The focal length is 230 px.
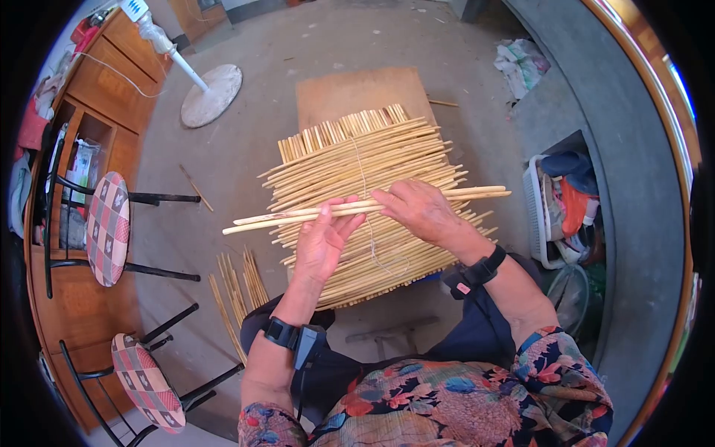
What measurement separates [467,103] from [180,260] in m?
1.448

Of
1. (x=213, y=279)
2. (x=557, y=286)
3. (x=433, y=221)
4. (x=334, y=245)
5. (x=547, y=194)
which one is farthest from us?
(x=213, y=279)

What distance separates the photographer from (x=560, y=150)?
549mm

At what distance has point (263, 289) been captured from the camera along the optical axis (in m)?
0.769

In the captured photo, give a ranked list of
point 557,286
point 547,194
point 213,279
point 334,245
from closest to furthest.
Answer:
1. point 334,245
2. point 557,286
3. point 547,194
4. point 213,279

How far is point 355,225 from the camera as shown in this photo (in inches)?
13.89

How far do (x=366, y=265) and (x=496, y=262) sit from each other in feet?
1.057

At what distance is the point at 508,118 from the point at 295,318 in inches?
42.85

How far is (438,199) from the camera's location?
31.5cm

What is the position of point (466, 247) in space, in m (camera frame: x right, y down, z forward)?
(0.159, 0.038, 0.308)

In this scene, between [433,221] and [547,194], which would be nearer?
[433,221]

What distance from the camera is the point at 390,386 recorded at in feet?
0.848

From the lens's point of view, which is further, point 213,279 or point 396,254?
point 213,279

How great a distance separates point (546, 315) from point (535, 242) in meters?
0.576

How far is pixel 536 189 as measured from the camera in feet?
2.066

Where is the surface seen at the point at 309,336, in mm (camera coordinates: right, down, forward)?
(-65, 154, 276)

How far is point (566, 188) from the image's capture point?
1.799ft

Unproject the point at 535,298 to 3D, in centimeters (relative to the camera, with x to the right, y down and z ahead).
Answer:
(25.2, 10.9, 23.9)

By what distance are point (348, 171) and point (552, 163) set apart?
0.791m

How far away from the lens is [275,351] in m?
0.272

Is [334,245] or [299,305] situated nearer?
[299,305]

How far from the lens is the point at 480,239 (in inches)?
12.20

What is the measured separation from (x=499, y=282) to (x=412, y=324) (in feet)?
1.585
